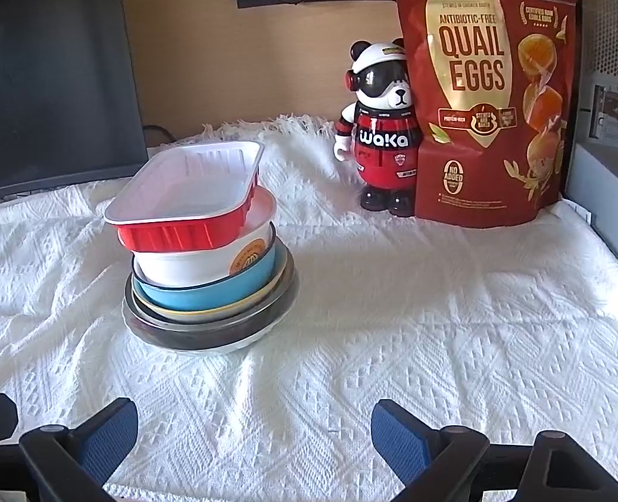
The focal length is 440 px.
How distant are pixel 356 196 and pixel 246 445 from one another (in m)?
0.436

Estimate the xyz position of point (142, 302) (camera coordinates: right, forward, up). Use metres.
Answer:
(-0.154, 0.390, -0.046)

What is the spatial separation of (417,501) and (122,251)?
1.833ft

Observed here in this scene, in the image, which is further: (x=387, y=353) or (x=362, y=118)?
(x=362, y=118)

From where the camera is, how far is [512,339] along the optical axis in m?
0.415

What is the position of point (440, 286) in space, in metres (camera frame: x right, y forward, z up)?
(0.152, 0.495, -0.038)

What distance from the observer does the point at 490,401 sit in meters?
0.355

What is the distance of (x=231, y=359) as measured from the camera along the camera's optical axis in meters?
0.413

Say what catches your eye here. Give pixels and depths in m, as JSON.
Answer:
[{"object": "white bowl", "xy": [212, 256], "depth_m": 0.356}]

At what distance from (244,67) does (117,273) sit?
37.3 centimetres

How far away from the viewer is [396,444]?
107mm

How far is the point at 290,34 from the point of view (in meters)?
0.621

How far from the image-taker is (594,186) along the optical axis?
0.529 metres

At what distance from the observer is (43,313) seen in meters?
0.470

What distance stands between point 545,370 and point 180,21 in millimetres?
679

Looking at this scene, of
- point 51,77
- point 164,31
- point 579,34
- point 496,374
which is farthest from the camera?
point 164,31

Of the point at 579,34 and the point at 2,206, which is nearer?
the point at 579,34

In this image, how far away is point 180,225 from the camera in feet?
1.085
